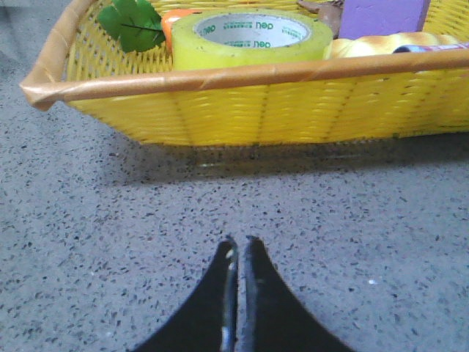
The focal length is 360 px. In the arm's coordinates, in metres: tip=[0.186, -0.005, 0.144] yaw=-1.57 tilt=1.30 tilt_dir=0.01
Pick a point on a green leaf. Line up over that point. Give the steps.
Green leaf: pixel (131, 21)
Where the gripper would land: (242, 330)
Offset right in the image ~ -0.088 m
Offset up in the image ~ 0.253 m
Image right, in the arm's axes = (cos(yaw), sin(yaw)) = (cos(-1.57), sin(-1.57)) = (0.001, -1.000)
Image up, in the arm's axes = (-sin(yaw), cos(yaw)) = (1.000, 0.001)
Move = offset right * image right + offset up * image up = -0.088 * (0.001, -1.000) + 0.253 * (1.000, 0.001) = (0.253, 0.088) m
Goal = tip + move = (0.186, -0.005) + (0.253, 0.088) = (0.439, 0.083) m
Length of the move = sqrt(0.253**2 + 0.088**2) = 0.268 m
Lined up before moving (within 0.02 m)? 0.268 >= 0.02, so no
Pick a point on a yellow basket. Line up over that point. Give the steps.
Yellow basket: pixel (242, 99)
Where the gripper would land: (242, 330)
Offset right in the image ~ 0.004 m
Offset up in the image ~ 0.088 m
Image right, in the arm's axes = (cos(yaw), sin(yaw)) = (cos(-1.57), sin(-1.57)) = (0.001, -1.000)
Image up, in the arm's axes = (-sin(yaw), cos(yaw)) = (1.000, 0.001)
Move = offset right * image right + offset up * image up = 0.004 * (0.001, -1.000) + 0.088 * (1.000, 0.001) = (0.088, -0.004) m
Goal = tip + move = (0.186, -0.005) + (0.088, -0.004) = (0.274, -0.009) m
Length of the move = sqrt(0.088**2 + (-0.004)**2) = 0.088 m
Lined up before moving (within 0.02 m)? 0.088 >= 0.02, so no
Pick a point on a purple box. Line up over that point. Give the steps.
Purple box: pixel (385, 17)
Where the gripper would land: (242, 330)
Offset right in the image ~ 0.124 m
Offset up in the image ~ 0.232 m
Image right, in the arm's axes = (cos(yaw), sin(yaw)) = (cos(-1.57), sin(-1.57)) = (0.001, -1.000)
Image up, in the arm's axes = (-sin(yaw), cos(yaw)) = (1.000, 0.001)
Move = offset right * image right + offset up * image up = 0.124 * (0.001, -1.000) + 0.232 * (1.000, 0.001) = (0.232, -0.124) m
Goal = tip + move = (0.186, -0.005) + (0.232, -0.124) = (0.418, -0.129) m
Length of the move = sqrt(0.232**2 + (-0.124)**2) = 0.263 m
Lined up before moving (within 0.02 m)? 0.263 >= 0.02, so no
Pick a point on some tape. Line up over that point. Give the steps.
Tape: pixel (246, 36)
Where the gripper would land: (242, 330)
Offset right in the image ~ 0.011 m
Offset up in the image ~ 0.223 m
Image right, in the arm's axes = (cos(yaw), sin(yaw)) = (cos(-1.57), sin(-1.57)) = (0.001, -1.000)
Image up, in the arm's axes = (-sin(yaw), cos(yaw)) = (1.000, 0.001)
Move = offset right * image right + offset up * image up = 0.011 * (0.001, -1.000) + 0.223 * (1.000, 0.001) = (0.223, -0.011) m
Goal = tip + move = (0.186, -0.005) + (0.223, -0.011) = (0.409, -0.016) m
Length of the move = sqrt(0.223**2 + (-0.011)**2) = 0.223 m
Lined up before moving (within 0.02 m)? 0.223 >= 0.02, so no
